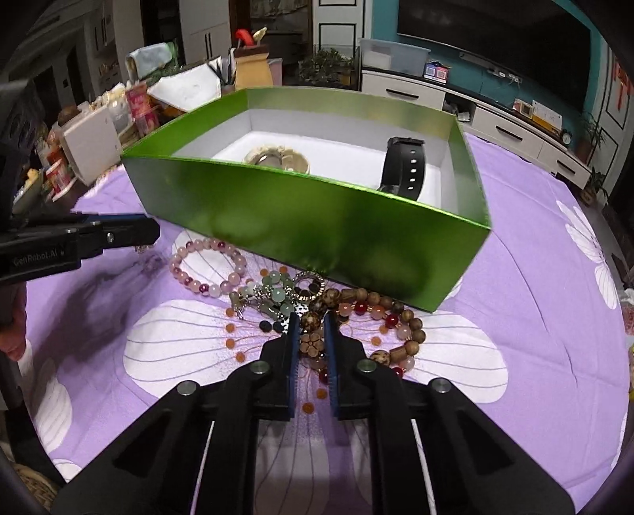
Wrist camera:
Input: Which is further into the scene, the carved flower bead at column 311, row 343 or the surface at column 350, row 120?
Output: surface at column 350, row 120
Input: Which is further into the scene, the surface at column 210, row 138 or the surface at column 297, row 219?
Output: surface at column 210, row 138
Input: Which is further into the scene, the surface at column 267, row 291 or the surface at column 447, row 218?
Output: surface at column 267, row 291
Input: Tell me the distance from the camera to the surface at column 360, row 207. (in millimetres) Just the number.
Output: 105
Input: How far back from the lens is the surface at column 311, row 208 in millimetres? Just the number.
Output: 118
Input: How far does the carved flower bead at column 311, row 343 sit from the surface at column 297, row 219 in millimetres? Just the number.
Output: 66
